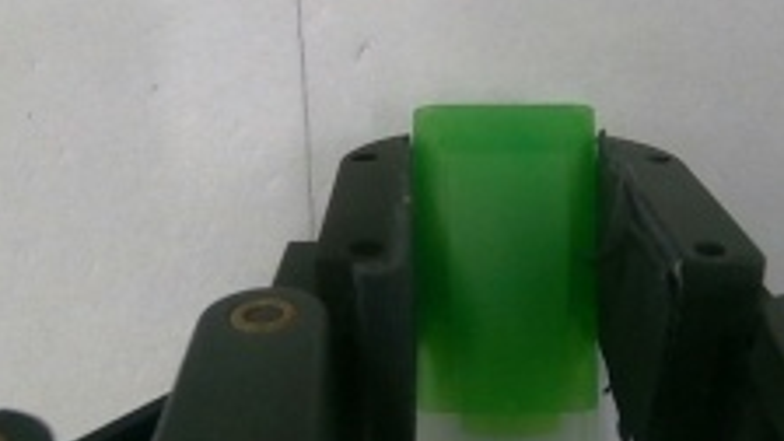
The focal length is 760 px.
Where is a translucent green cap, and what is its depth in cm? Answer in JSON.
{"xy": [505, 159], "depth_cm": 9.4}
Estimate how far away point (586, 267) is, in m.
0.097
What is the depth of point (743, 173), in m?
0.109
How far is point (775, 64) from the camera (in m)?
0.109
